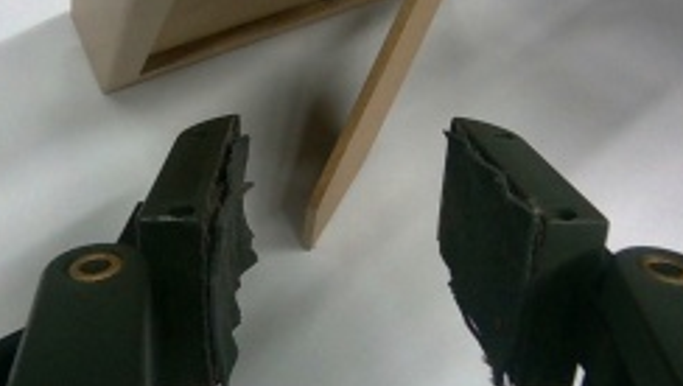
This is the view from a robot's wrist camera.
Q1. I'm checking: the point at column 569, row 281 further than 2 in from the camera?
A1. yep

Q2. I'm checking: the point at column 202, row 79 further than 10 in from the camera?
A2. nope

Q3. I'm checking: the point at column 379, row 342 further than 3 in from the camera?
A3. yep

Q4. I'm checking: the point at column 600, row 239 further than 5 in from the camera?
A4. nope

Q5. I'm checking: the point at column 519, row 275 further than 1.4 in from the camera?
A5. yep

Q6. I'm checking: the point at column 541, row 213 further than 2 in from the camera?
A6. yep

